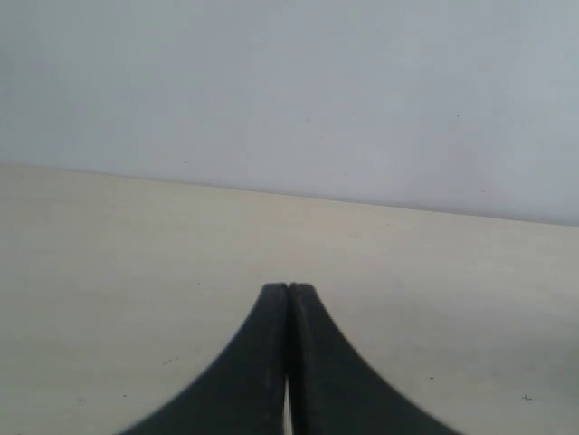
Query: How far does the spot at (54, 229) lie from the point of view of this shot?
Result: 51.3 centimeters.
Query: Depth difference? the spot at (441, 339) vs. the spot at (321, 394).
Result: 39.2 centimeters.
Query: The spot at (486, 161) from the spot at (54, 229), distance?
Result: 64.3 centimeters.
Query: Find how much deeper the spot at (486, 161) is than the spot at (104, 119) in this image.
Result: 11.4 centimeters.
